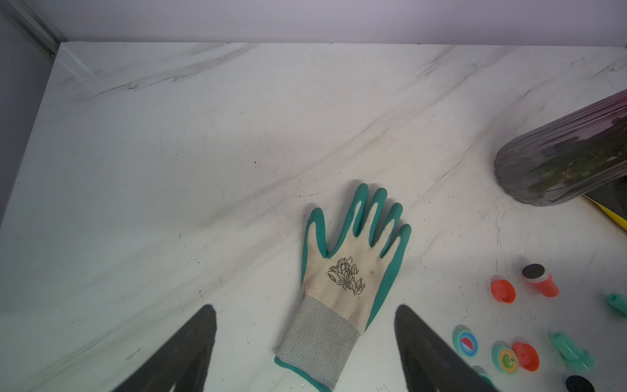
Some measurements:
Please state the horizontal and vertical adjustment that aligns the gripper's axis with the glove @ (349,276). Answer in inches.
1.9 in right and 4.5 in down
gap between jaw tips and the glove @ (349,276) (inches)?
7.2 in
